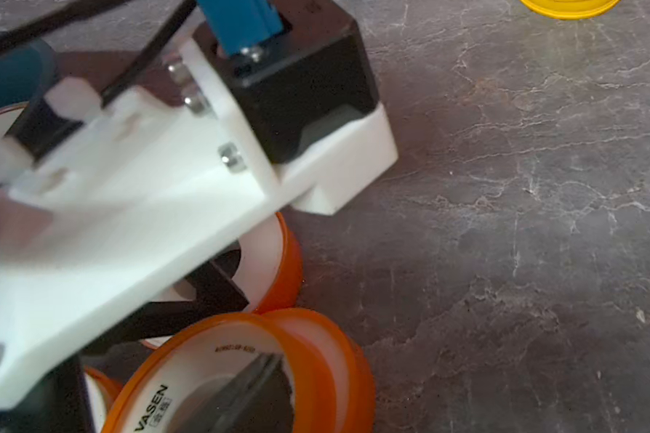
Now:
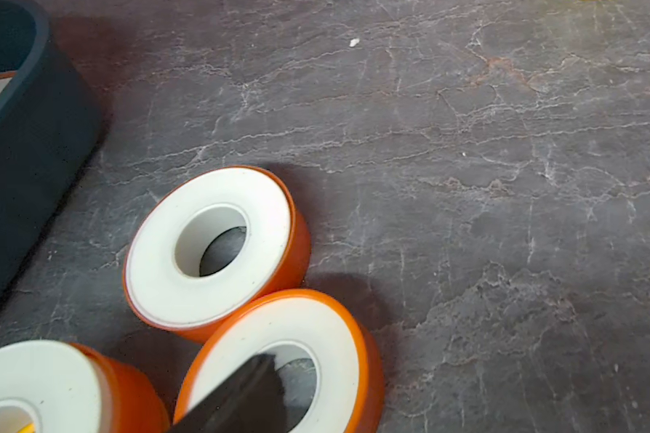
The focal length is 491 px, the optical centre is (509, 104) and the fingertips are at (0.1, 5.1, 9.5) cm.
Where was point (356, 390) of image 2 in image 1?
[348, 403]
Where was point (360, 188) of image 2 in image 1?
[351, 209]
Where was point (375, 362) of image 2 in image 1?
[366, 377]
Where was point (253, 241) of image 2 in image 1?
[247, 263]
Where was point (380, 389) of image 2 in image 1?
[372, 403]
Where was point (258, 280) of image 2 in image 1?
[253, 300]
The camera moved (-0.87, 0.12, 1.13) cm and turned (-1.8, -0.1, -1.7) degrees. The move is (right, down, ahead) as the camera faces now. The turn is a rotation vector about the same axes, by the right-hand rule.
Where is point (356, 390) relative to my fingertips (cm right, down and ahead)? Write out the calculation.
Same point in image 1: (348, 403)
Lens distortion: small
With the camera's turn undone = (348, 403) rotated by (1.8, 0.1, 1.7) degrees = (343, 377)
Parallax in x = 343 - 356 = -13 px
Pixels from centre = 343 - 509 = -166 px
Depth = (focal length × move right - pixels from centre × move ahead) / parallax = (491 × (-0.87) - (-166) × 1.13) / (-13) = (-427.17 - (-187.58)) / (-13) = -239.59 / (-13) = 18.4 cm
Right of the camera ≈ -5.7 cm
Down from the camera ≈ 10.0 cm
From the fingertips = (right, down, depth) - fingertips = (-5.7, 10.0, 18.4) - (0.1, 5.1, 9.5) = (-5.8, 4.9, 8.9) cm
Between the fingers? no
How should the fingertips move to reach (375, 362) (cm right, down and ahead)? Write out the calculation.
Same point in image 1: (366, 377)
Lens distortion: small
With the camera's turn undone = (366, 377) rotated by (1.8, 0.1, 1.7) degrees = (362, 353)
Parallax in x = 362 - 375 = -13 px
Pixels from centre = 362 - 509 = -147 px
Depth = (focal length × move right - pixels from centre × move ahead) / parallax = (491 × (-0.87) - (-147) × 1.13) / (-13) = (-427.17 - (-166.11)) / (-13) = -261.06 / (-13) = 20.1 cm
Right of the camera ≈ -5.5 cm
Down from the camera ≈ 9.9 cm
From the fingertips = (right, down, depth) - fingertips = (-5.5, 9.9, 20.1) - (0.1, 5.1, 9.5) = (-5.6, 4.8, 10.6) cm
Between the fingers? no
